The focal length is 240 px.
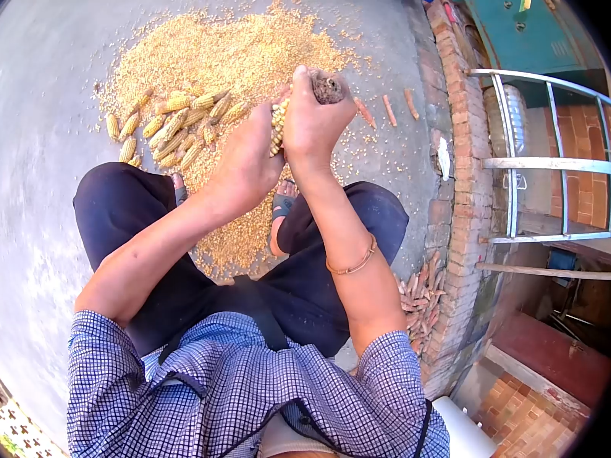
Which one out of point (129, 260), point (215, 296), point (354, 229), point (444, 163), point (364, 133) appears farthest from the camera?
point (444, 163)

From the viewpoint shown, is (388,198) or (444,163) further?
(444,163)

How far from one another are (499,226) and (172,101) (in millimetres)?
1556

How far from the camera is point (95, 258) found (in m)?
0.22

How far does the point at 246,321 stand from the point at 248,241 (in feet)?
1.39

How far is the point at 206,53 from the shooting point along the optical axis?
22.60 inches

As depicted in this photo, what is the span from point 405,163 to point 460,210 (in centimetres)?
36.5

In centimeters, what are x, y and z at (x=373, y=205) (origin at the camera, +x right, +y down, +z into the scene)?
(9.5, -3.2, 31.6)

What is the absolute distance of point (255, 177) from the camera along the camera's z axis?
0.22 meters

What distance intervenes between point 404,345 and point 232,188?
27.8 centimetres

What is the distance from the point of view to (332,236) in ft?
0.89

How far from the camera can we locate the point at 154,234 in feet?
0.67

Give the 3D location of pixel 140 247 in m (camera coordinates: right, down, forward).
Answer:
(-0.167, 0.019, 0.196)

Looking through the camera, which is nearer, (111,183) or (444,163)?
(111,183)

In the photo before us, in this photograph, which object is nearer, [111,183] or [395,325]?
[111,183]

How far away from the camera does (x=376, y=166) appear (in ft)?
2.75

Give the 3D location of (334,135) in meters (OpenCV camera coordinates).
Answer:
(0.031, -0.095, 0.226)

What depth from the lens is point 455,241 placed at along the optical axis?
967 millimetres

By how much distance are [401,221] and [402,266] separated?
70.1cm

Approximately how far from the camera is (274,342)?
0.34 m

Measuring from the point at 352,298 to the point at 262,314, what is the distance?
157mm

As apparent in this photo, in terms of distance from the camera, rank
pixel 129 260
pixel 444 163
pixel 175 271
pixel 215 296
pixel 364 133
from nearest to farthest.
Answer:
pixel 129 260 → pixel 175 271 → pixel 215 296 → pixel 364 133 → pixel 444 163

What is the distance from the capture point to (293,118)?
208mm
